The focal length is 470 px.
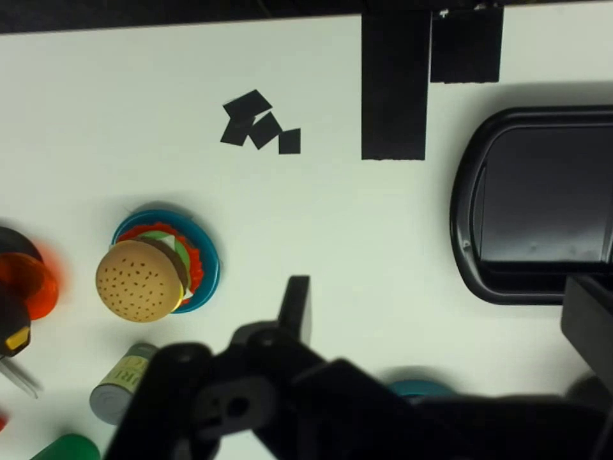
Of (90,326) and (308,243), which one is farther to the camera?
(90,326)

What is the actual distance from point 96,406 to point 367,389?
0.397m

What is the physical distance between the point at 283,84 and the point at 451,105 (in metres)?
0.131

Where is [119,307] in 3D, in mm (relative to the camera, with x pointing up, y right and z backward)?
(-60, -143, -374)

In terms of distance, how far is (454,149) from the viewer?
0.359 meters

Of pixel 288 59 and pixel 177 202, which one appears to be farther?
pixel 177 202

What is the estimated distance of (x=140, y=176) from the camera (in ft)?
1.342

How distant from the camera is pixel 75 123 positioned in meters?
0.404

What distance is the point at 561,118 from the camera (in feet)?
1.017

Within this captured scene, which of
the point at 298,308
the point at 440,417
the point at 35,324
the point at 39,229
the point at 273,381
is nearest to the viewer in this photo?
the point at 440,417

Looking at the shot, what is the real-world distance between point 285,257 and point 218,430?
0.977 ft

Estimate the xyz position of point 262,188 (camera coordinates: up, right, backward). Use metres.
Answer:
(0.035, -0.036, -0.395)

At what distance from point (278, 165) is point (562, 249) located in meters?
0.243

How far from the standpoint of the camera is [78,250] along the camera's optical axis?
441 millimetres

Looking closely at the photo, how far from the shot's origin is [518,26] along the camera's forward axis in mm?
324

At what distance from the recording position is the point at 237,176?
396 millimetres

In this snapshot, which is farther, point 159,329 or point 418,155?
point 159,329

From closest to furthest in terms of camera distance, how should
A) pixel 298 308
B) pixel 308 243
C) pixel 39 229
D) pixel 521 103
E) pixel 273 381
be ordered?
pixel 273 381 < pixel 298 308 < pixel 521 103 < pixel 308 243 < pixel 39 229

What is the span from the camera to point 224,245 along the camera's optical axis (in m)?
0.417

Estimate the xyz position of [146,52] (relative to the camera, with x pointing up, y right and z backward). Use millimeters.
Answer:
(138, -123, -376)

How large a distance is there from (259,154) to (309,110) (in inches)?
2.15

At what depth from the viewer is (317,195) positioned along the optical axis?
15.33 inches

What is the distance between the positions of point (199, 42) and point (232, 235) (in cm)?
15.6
